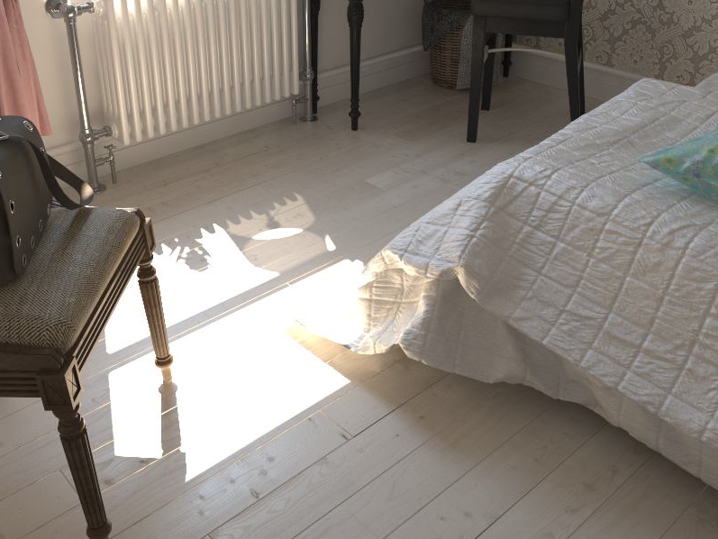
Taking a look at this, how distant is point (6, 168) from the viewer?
51.8 inches

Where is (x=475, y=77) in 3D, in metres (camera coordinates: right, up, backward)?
(0.44, 0.73, -2.98)

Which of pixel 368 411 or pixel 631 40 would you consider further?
pixel 631 40

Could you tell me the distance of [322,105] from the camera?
11.3ft

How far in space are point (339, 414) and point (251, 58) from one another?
1.62 meters

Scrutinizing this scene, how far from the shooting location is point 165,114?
9.12ft

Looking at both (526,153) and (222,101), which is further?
(222,101)

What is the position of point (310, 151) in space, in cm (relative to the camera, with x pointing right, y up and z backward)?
(-19, 45, -304)

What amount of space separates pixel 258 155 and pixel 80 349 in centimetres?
175

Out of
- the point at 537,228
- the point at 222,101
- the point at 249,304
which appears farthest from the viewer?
the point at 222,101

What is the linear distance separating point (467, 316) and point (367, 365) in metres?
0.30

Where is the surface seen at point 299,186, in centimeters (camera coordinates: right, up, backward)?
(-21, 29, -279)

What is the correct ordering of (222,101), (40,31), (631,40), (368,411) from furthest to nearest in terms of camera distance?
(631,40) > (222,101) > (40,31) > (368,411)

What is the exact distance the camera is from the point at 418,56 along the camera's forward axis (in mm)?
3774

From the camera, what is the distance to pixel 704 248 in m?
1.51

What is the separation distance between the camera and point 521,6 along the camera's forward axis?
9.10ft

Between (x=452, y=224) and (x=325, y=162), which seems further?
(x=325, y=162)

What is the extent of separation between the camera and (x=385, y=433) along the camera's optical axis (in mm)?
1783

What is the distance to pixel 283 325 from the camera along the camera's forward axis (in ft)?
6.88

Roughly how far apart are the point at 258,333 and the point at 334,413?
0.35 m

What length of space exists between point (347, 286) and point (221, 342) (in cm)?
37

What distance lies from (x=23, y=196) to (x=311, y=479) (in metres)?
0.79

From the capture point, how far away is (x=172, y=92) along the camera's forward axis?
8.92ft
